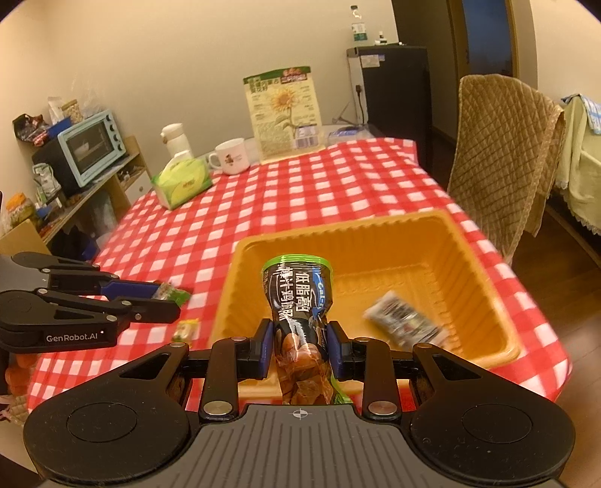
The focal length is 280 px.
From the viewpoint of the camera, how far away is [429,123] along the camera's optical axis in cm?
102.4

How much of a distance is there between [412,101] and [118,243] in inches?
46.26

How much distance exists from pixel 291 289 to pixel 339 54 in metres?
1.40

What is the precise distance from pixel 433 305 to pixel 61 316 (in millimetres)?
349

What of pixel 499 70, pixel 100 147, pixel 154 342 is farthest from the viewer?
pixel 499 70

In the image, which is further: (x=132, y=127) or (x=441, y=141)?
(x=441, y=141)

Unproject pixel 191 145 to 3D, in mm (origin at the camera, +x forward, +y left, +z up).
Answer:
(1380, 592, 630)

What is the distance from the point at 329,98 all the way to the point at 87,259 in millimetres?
1426

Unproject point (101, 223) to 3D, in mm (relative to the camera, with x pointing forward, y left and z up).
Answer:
(1216, 1051, 193)

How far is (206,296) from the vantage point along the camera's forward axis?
393mm

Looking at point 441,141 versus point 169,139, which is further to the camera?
point 441,141

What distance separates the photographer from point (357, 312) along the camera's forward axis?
1.061 feet

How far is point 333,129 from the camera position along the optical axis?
79.6 cm

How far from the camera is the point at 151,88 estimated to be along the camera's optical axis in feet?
3.73

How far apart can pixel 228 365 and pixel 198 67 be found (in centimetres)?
151.1

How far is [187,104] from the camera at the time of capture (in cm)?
123.3

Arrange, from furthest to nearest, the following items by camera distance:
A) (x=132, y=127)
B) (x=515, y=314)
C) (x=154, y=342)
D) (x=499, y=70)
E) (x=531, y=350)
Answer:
1. (x=499, y=70)
2. (x=132, y=127)
3. (x=154, y=342)
4. (x=515, y=314)
5. (x=531, y=350)

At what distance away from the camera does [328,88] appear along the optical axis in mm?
1218

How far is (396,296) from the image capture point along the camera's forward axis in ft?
0.99

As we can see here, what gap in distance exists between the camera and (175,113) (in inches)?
49.37

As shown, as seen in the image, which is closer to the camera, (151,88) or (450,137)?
(151,88)

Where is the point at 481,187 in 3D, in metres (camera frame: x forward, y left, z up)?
(0.817, -0.639, 0.252)

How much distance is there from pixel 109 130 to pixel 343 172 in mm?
1359
